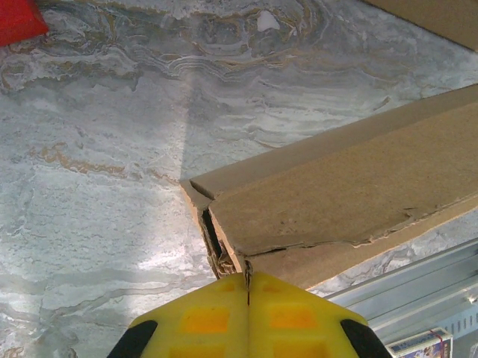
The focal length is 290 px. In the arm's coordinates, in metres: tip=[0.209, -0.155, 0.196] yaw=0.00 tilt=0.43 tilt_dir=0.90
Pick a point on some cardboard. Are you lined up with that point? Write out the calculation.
Cardboard: at (452, 19)
Going straight down, the gripper lands at: (190, 196)
Gap right in the picture ≈ 0.285 m
Gap up in the picture ≈ 0.184 m
Picture right, in the arm's axes = (cos(yaw), sin(yaw)) = (cos(0.00), sin(0.00)) = (1.000, 0.000)
Picture up, in the arm's axes = (-sin(yaw), cos(yaw)) = (0.000, 1.000)
Move = gap right · picture right + gap up · picture up = 0.285 · (1.000, 0.000) + 0.184 · (0.000, 1.000) = (0.285, 0.184) m
New position = tip + move = (0.209, -0.155) + (0.285, 0.184) = (0.494, 0.029) m
Length of the move = √(0.285² + 0.184²) = 0.339 m
Lined up (within 0.02 m)? 0.339 ≥ 0.02, so no
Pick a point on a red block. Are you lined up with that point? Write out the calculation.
Red block: at (22, 22)
Going straight down, the gripper lands at: (190, 196)
Gap right in the picture ≈ -0.113 m
Gap up in the picture ≈ 0.129 m
Picture right, in the arm's axes = (cos(yaw), sin(yaw)) = (cos(0.00), sin(0.00)) = (1.000, 0.000)
Picture up, in the arm's axes = (-sin(yaw), cos(yaw)) = (0.000, 1.000)
Move = gap right · picture right + gap up · picture up = -0.113 · (1.000, 0.000) + 0.129 · (0.000, 1.000) = (-0.113, 0.129) m
New position = tip + move = (0.209, -0.155) + (-0.113, 0.129) = (0.096, -0.026) m
Length of the move = √((-0.113)² + 0.129²) = 0.171 m
Lined up (within 0.02 m)? 0.171 ≥ 0.02, so no
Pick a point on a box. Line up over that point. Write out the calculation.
Box: at (434, 343)
Going straight down, the gripper lands at: (190, 196)
Gap right in the picture ≈ 0.293 m
Gap up in the picture ≈ -0.198 m
Picture right, in the arm's axes = (cos(yaw), sin(yaw)) = (cos(0.00), sin(0.00)) = (1.000, 0.000)
Picture up, in the arm's axes = (-sin(yaw), cos(yaw)) = (0.000, 1.000)
Move = gap right · picture right + gap up · picture up = 0.293 · (1.000, 0.000) + (-0.198) · (0.000, 1.000) = (0.293, -0.198) m
New position = tip + move = (0.209, -0.155) + (0.293, -0.198) = (0.502, -0.353) m
Length of the move = √(0.293² + (-0.198)²) = 0.354 m
Lined up before the move (within 0.02 m)? 0.354 ≥ 0.02, so no
